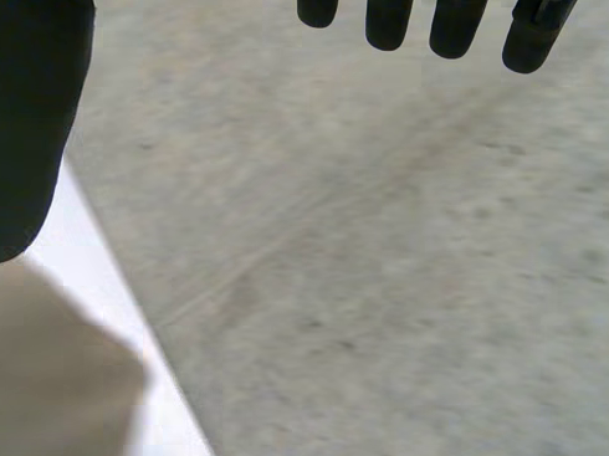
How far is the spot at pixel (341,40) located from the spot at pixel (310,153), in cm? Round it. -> About 16 cm, straight-line.
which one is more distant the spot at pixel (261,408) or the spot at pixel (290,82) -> The farther one is the spot at pixel (290,82).
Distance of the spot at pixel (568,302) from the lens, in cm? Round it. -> Approximately 45 cm.
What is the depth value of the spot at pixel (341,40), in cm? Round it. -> Depth: 60 cm.
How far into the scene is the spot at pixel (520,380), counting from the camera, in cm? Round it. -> It's about 44 cm away.
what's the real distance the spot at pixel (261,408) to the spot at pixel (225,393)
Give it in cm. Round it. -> About 4 cm.
